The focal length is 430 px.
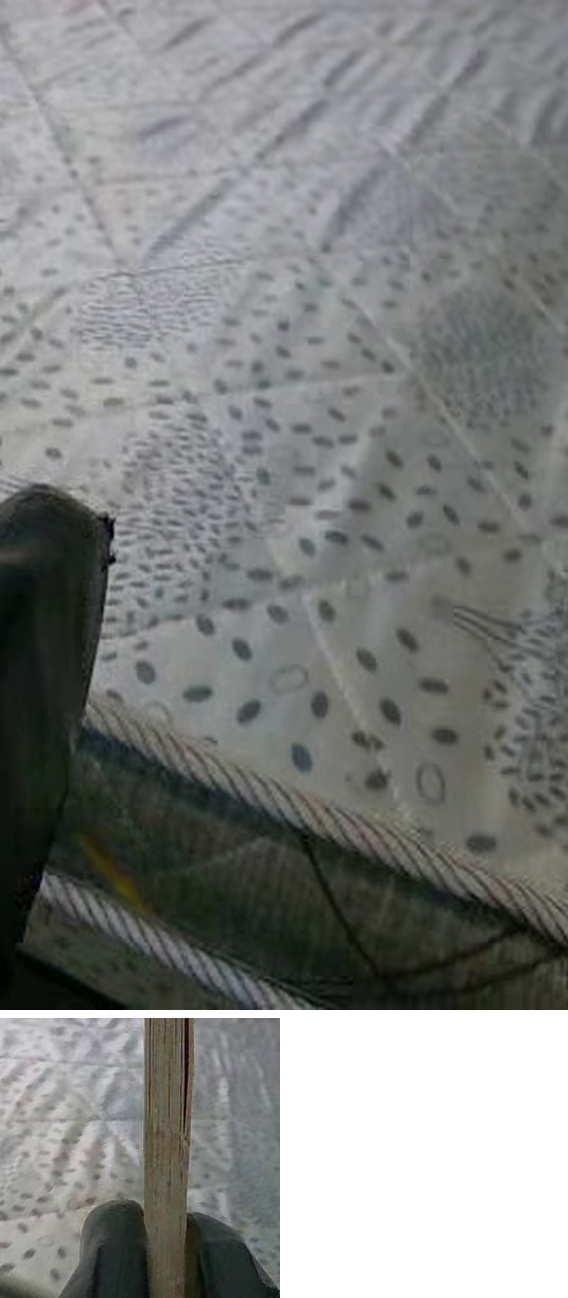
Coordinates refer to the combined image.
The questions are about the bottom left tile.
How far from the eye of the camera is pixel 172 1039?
92 mm

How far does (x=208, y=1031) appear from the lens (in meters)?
0.793

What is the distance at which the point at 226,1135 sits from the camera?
0.494 m

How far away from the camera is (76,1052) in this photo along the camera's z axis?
50.1 centimetres

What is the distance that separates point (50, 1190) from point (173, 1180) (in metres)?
0.232

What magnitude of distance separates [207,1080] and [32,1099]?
28.8 cm

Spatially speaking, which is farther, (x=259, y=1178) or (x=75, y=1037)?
(x=75, y=1037)

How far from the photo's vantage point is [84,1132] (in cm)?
38.2

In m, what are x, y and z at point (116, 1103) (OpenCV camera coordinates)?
(-0.024, -0.055, 0.446)

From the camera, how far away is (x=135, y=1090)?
1.596 ft

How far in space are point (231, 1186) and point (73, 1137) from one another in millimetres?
156

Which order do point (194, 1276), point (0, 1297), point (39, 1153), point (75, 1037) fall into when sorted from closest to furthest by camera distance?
point (194, 1276) < point (0, 1297) < point (39, 1153) < point (75, 1037)

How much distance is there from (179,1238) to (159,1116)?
25mm

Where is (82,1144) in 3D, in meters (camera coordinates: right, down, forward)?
(-0.049, -0.011, 0.366)

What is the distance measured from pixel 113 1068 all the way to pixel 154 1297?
1.475 ft

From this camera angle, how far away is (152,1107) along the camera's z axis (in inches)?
3.56

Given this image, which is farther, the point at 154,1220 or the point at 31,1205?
the point at 31,1205

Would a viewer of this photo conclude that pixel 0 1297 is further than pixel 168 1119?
Yes

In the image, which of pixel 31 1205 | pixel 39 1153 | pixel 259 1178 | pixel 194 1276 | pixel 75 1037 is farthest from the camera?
pixel 75 1037

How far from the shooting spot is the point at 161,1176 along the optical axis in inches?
3.40

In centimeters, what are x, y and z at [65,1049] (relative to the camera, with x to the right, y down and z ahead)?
(-8.4, -12.1, 49.6)

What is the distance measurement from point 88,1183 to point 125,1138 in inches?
3.39

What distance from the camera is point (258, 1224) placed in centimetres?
37.9
